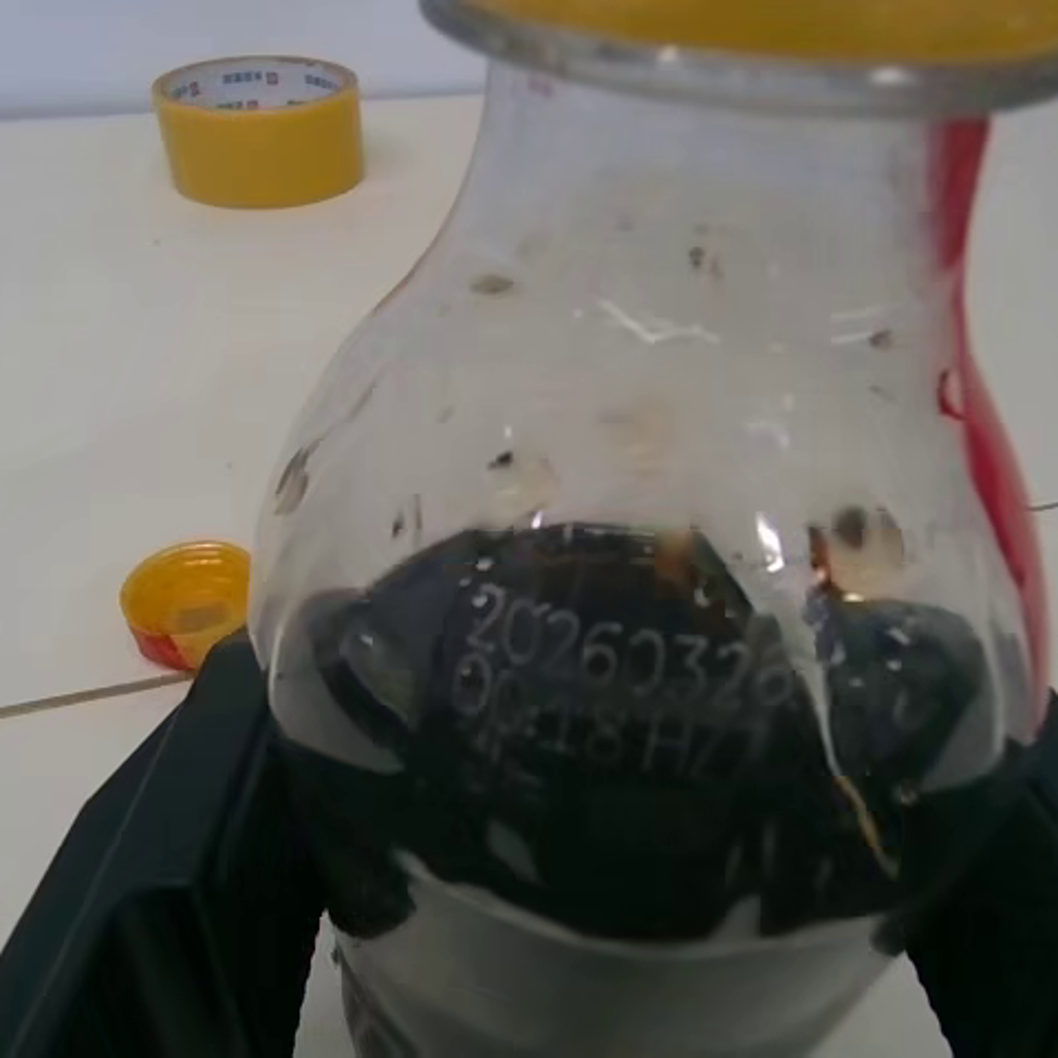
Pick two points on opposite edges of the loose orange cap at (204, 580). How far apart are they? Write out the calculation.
Real size ≈ 3.0 cm
Endpoints: (137, 645), (241, 546)
Size in the image = √((241 − 137)² + (645 − 546)²) = 144 px
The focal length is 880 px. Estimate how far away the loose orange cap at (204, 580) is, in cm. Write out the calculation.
Distance = focal length × real size / size in the image = 880 × 3.0 / 144 = 18.3 cm
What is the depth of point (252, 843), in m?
0.063
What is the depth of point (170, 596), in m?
0.190
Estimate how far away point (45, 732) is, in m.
0.174
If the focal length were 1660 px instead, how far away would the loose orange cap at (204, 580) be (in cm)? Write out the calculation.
Distance = focal length × real size / size in the image = 1660 × 3.0 / 144 = 34.6 cm
